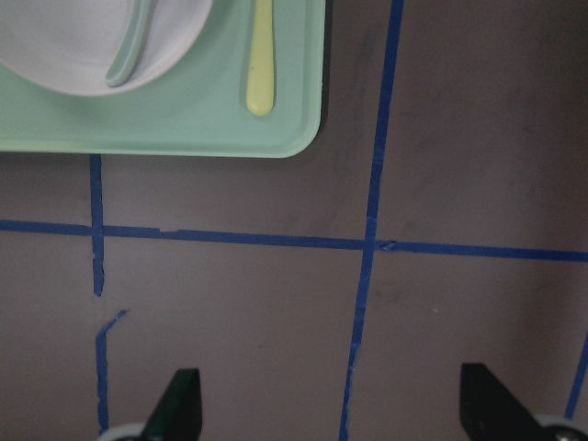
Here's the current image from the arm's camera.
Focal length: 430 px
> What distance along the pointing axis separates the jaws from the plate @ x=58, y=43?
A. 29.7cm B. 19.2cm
B. 19.2cm
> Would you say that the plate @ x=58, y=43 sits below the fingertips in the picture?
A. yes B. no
B. no
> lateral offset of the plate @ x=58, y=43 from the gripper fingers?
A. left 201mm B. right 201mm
A. left 201mm
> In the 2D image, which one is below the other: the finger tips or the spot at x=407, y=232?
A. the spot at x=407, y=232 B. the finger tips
B. the finger tips
